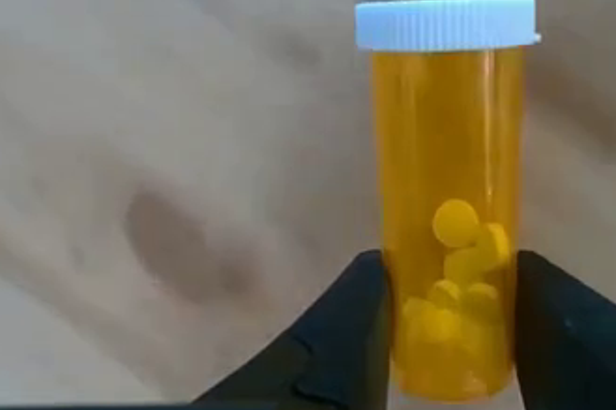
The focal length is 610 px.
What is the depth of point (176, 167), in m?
0.127
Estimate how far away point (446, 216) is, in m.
0.091
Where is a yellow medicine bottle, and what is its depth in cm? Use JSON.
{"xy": [448, 43], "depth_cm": 8.4}
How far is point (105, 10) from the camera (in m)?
0.125
